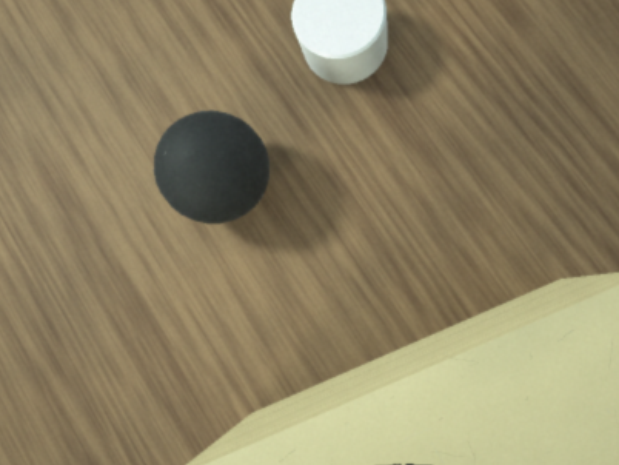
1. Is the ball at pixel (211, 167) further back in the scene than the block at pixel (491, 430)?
Yes.
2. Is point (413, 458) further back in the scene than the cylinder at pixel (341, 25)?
No.
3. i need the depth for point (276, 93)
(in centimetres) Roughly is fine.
21
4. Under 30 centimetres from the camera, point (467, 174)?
Yes.
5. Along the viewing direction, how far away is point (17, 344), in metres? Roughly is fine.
0.21
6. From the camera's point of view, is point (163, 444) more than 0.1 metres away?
Yes.
